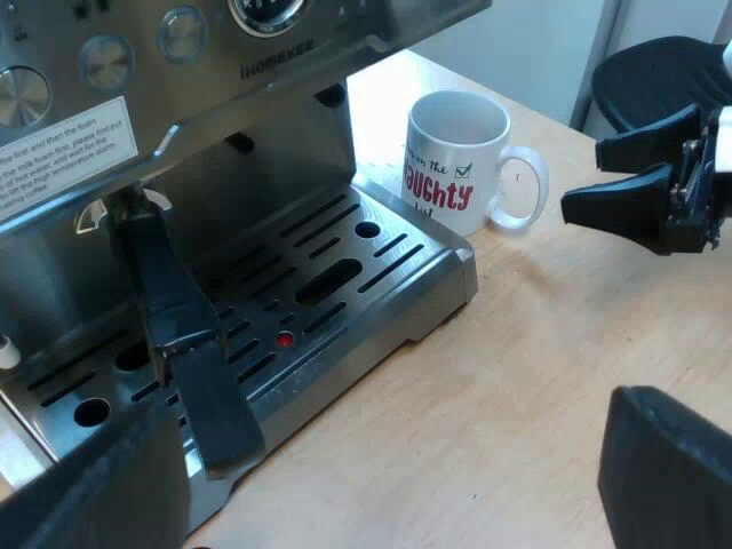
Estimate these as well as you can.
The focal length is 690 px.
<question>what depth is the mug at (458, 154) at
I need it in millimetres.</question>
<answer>Estimated at 520 millimetres.</answer>
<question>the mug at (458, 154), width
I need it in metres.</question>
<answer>Maybe 0.108 metres.</answer>
